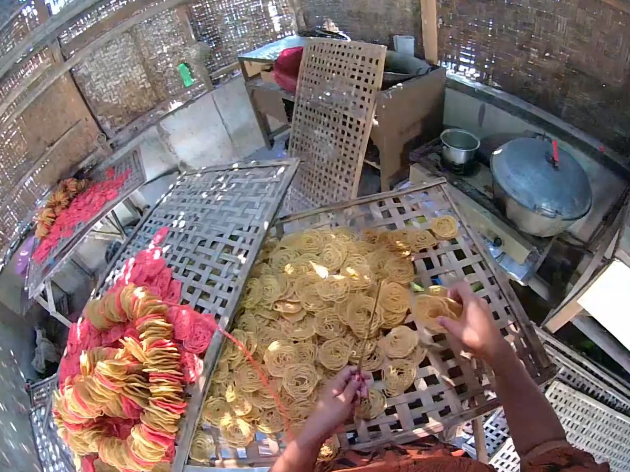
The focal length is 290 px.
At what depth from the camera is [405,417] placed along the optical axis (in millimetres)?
425

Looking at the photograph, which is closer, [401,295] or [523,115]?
[401,295]

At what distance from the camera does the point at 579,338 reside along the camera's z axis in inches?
28.11

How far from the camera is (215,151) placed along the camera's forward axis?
2.17 meters

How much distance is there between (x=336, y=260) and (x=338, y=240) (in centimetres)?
5.9

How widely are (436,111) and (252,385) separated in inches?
59.95

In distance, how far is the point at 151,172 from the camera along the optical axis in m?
1.93

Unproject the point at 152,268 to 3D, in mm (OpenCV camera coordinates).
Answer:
(-441, 86, 700)

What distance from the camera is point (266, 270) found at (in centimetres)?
66.1

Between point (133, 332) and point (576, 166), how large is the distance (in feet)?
4.89

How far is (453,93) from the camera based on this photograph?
131.2 cm

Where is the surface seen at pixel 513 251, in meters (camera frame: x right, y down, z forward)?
(0.777, 0.064, 0.963)

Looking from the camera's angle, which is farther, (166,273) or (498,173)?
(498,173)

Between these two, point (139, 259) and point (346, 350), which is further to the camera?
point (139, 259)

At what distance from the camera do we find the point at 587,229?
3.184 feet

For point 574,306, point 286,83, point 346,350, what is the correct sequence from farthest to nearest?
point 286,83 > point 574,306 > point 346,350

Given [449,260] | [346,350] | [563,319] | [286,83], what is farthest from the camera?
[286,83]

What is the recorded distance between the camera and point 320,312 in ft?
1.83

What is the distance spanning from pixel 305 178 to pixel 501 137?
110.0 cm

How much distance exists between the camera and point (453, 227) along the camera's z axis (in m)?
0.64

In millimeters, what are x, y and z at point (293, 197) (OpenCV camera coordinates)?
(-138, -242, 1838)

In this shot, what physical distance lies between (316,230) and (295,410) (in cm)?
40.6

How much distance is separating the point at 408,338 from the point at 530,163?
83.3 centimetres
